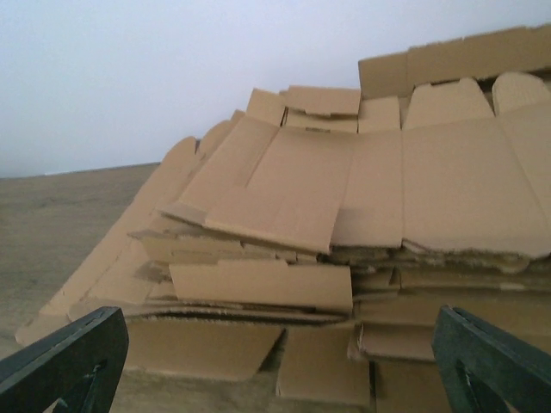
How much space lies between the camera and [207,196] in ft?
0.96

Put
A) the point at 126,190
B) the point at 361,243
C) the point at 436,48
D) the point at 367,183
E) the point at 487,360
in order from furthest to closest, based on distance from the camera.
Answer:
the point at 126,190 > the point at 436,48 > the point at 367,183 > the point at 361,243 > the point at 487,360

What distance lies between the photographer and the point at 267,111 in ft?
1.35

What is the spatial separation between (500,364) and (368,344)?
129 millimetres

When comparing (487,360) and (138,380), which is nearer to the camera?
(487,360)

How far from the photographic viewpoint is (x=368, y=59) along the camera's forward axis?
0.41 metres

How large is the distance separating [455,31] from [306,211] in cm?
30.1

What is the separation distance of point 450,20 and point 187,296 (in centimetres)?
39.6

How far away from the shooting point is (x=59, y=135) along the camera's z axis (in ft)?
1.89

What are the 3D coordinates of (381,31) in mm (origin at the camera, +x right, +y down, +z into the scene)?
(126, -204, 388)

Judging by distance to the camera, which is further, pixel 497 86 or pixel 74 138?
pixel 74 138

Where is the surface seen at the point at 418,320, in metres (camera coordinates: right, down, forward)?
(0.096, 0.076, 0.222)

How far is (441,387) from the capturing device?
0.627ft

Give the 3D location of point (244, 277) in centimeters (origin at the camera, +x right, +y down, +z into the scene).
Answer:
(-2.0, 4.7, 22.4)

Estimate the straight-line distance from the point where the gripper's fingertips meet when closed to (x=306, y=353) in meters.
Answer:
0.14

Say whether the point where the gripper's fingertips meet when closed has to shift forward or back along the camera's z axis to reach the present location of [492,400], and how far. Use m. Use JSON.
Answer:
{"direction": "back", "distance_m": 0.018}

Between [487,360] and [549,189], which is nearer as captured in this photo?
[487,360]

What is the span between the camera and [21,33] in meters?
0.47

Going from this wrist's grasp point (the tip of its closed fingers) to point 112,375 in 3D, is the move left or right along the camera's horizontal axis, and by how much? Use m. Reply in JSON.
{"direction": "left", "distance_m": 0.044}

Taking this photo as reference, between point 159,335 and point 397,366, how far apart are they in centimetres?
16.8

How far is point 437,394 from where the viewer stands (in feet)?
0.62

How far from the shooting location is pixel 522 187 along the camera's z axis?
0.25 metres

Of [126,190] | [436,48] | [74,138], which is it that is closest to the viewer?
[436,48]

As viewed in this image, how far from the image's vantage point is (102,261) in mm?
355

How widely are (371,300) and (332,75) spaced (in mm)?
303

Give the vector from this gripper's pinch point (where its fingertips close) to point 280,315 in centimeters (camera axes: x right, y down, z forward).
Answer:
(0.2, 3.2, 10.9)

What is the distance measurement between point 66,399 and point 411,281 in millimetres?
205
